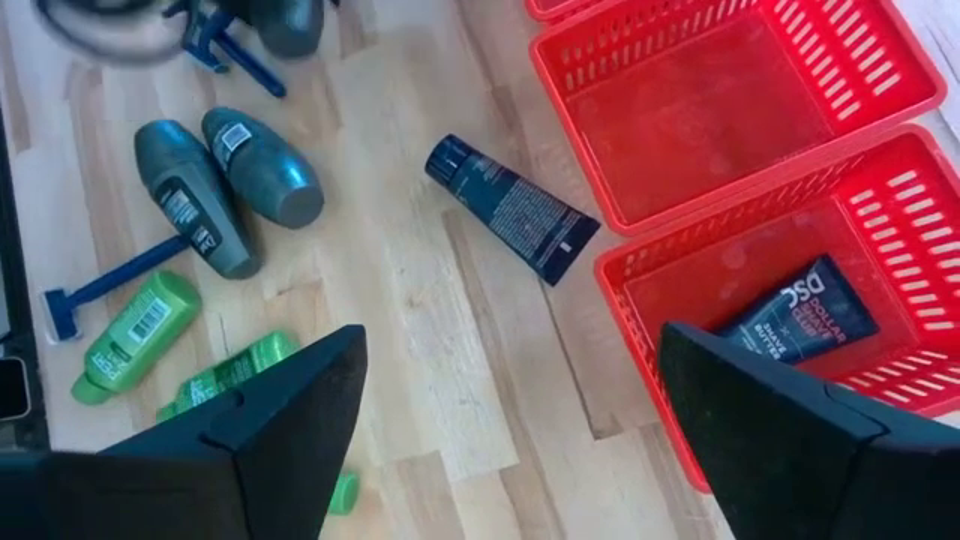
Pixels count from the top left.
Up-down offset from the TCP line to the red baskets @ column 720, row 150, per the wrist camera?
Should be 2.3 centimeters up.
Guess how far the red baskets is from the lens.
Somewhere near 27.4 centimeters.
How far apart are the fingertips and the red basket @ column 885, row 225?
It's 23.3 centimeters.
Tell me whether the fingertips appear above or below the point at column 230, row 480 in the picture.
In the picture, the fingertips are above the point at column 230, row 480.
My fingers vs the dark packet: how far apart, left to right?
Maybe 14.9 centimeters to the right.
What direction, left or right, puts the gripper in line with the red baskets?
Right.
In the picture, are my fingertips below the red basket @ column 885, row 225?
Yes.
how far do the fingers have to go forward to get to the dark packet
Around 12.3 centimeters to go.
